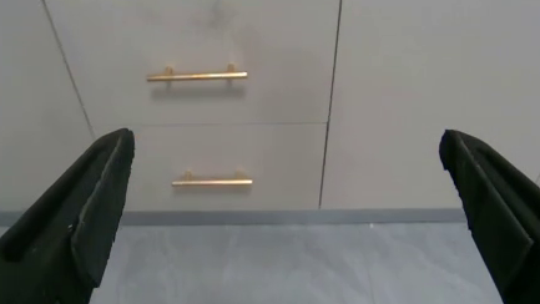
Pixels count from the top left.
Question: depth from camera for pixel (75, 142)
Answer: 73.5 centimetres

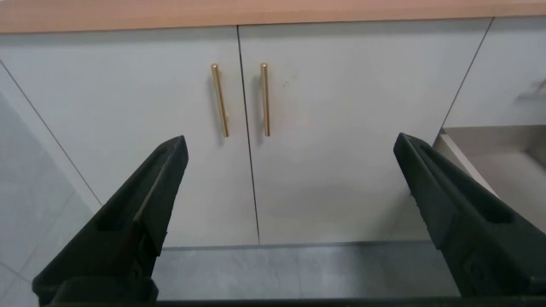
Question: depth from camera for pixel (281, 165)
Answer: 63.7 centimetres

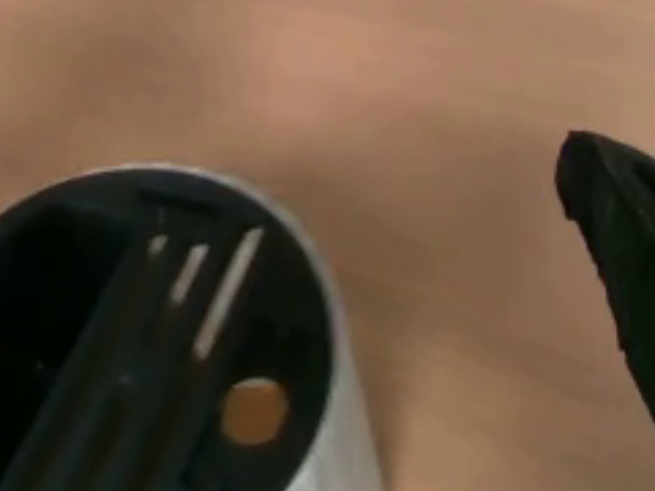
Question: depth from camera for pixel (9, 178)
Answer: 58.1 centimetres

